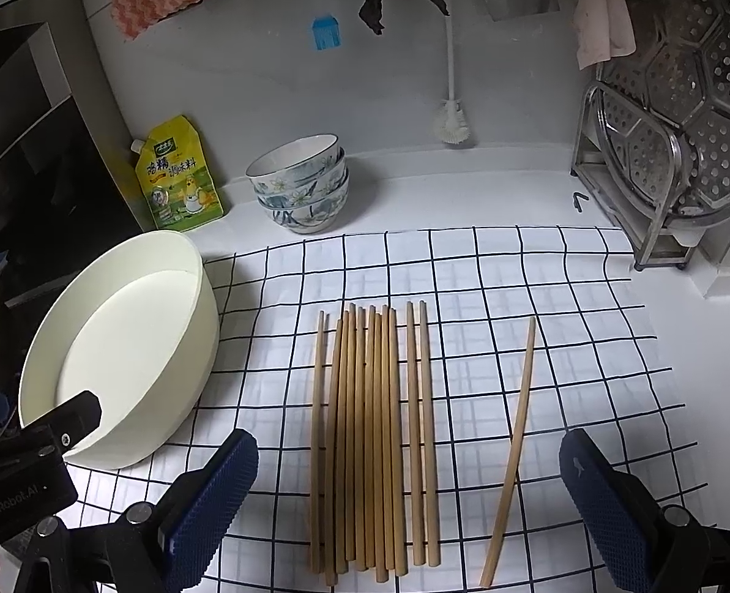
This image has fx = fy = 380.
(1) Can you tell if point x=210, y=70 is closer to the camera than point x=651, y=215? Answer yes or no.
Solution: no
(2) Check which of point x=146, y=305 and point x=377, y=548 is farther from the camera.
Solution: point x=146, y=305
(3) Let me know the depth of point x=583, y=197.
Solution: 45.3cm
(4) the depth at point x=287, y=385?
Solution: 33.4cm
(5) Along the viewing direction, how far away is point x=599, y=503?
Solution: 6.7cm
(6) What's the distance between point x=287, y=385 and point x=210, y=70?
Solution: 43.1cm
